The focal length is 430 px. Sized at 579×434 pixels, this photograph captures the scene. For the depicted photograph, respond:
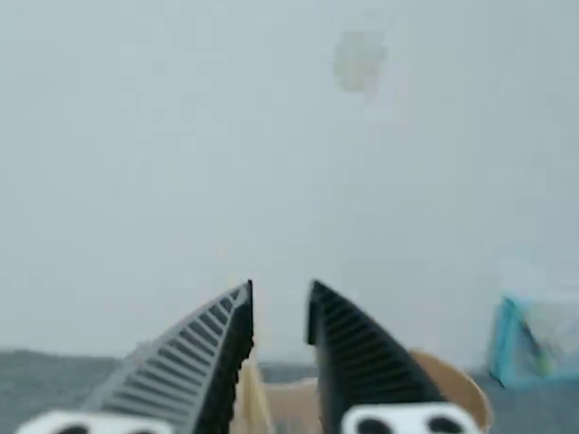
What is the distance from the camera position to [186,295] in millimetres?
468

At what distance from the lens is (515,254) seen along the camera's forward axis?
535 millimetres

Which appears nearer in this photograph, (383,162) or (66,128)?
(66,128)

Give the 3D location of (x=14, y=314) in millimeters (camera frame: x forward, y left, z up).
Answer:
(433, 277, -98)

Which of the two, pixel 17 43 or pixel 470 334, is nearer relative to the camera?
pixel 17 43

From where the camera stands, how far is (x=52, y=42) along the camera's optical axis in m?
0.35

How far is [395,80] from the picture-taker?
0.43 metres

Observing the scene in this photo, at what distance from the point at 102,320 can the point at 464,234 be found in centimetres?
41.9

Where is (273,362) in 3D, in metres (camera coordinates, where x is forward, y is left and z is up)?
(0.498, 0.018, -0.169)

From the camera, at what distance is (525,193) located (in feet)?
1.66

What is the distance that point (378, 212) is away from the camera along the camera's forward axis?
0.48m

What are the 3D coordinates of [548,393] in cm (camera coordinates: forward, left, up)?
(54.9, -33.0, -22.6)

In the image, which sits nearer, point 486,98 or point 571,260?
point 486,98

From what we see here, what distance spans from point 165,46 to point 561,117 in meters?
0.43

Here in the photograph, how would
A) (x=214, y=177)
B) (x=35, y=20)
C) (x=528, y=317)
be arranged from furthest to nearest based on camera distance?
(x=528, y=317) > (x=214, y=177) > (x=35, y=20)

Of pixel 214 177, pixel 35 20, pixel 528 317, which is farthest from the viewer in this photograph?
pixel 528 317

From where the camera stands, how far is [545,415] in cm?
50.9

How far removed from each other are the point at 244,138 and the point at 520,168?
318 mm

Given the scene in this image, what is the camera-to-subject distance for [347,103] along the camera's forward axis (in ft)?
1.41

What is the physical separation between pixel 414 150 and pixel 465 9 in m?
0.14

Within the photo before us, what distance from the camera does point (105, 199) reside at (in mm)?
413

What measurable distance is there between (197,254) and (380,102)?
0.25m

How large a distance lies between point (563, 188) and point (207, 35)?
0.44 m
